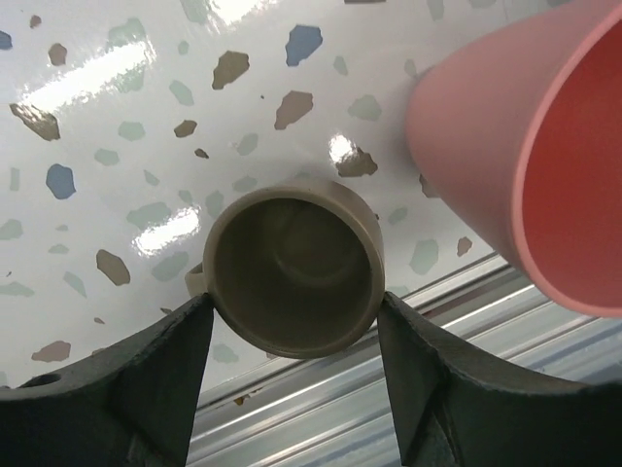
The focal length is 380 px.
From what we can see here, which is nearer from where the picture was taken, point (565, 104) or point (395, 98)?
point (565, 104)

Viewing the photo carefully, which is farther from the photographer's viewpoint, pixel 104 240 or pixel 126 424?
pixel 104 240

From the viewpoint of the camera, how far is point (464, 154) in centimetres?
10.2

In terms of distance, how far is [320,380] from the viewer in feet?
0.73

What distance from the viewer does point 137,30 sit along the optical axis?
0.15m

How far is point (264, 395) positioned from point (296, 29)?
0.20 m

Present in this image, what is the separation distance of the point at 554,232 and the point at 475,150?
0.169 ft

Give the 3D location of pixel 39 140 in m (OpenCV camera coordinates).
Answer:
(-0.118, -0.041, 0.159)

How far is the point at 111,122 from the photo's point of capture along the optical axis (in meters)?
0.16

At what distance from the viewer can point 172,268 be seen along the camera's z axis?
188 mm

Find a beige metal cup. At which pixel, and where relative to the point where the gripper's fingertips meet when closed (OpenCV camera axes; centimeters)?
(293, 273), offset (-0.4, -0.6, 4.3)

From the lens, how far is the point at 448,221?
0.20 m

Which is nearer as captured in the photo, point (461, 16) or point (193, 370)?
point (193, 370)

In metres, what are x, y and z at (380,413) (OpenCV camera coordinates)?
(0.040, 0.112, 0.239)

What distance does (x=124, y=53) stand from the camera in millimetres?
151

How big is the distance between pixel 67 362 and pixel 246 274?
119mm

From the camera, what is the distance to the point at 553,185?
0.460 feet

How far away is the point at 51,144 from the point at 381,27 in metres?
0.15
